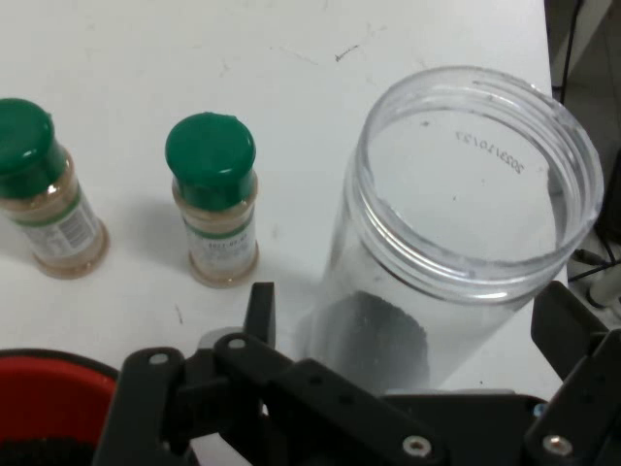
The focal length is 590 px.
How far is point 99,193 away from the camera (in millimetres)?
338

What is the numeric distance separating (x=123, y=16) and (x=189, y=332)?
234mm

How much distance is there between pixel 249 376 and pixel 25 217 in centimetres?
17.6

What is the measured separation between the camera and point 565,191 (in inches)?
5.90

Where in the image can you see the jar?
[456,252]

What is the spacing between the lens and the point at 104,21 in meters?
0.40

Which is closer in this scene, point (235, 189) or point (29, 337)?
point (235, 189)

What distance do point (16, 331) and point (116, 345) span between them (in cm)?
5.0

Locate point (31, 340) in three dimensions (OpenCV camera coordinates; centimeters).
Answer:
(-14.0, 5.4, 29.6)

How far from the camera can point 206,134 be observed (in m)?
0.24

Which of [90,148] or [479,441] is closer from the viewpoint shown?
[479,441]

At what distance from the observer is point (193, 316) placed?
30.7 cm

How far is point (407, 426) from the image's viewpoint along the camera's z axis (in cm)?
9.8

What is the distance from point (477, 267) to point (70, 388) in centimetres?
17.6

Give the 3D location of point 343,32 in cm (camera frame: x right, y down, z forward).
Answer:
(2.3, -14.1, 41.5)

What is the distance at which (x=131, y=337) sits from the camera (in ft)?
0.98

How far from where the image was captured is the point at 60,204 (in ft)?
0.85

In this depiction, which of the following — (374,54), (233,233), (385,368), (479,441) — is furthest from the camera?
(374,54)

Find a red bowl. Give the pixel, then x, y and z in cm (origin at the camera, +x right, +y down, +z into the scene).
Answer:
(49, 387), at (-10.5, 6.2, 23.7)
